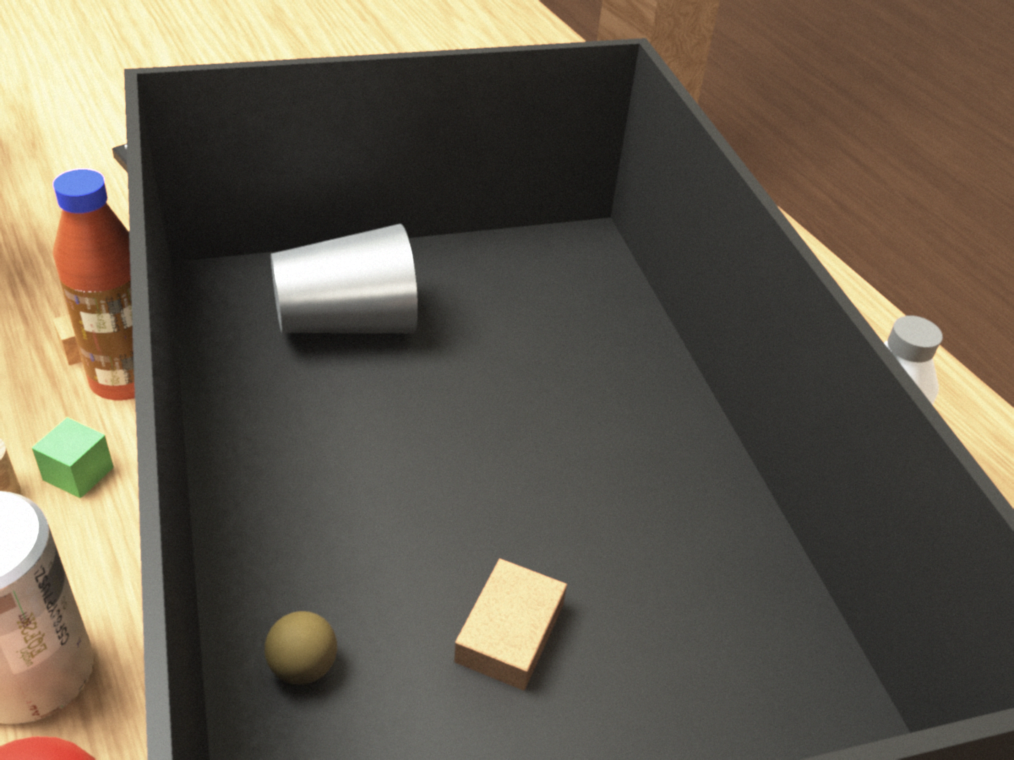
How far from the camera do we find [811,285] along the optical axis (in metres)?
0.644

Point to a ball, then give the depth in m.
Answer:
(301, 648), 0.576 m

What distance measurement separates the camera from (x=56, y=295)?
0.832m

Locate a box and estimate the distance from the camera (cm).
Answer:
[510, 624], 61.3 cm

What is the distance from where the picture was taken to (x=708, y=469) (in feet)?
2.437

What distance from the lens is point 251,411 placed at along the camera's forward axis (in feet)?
2.468

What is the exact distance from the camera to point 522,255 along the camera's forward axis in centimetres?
90.9

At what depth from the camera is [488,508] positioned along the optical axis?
27.68 inches

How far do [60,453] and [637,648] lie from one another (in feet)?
1.249

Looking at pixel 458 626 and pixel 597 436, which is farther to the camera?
pixel 597 436

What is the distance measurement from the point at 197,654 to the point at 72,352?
0.967 feet

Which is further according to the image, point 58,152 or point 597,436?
point 58,152

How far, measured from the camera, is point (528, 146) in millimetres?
884

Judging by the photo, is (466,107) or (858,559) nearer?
(858,559)

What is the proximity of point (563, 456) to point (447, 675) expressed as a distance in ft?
0.625

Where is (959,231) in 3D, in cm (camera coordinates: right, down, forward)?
(99.2, -32.5, 233.1)

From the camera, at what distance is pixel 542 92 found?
33.56 inches

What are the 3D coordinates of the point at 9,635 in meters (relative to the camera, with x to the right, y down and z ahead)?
(-0.243, 0.125, 0.520)

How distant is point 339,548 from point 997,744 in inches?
15.37
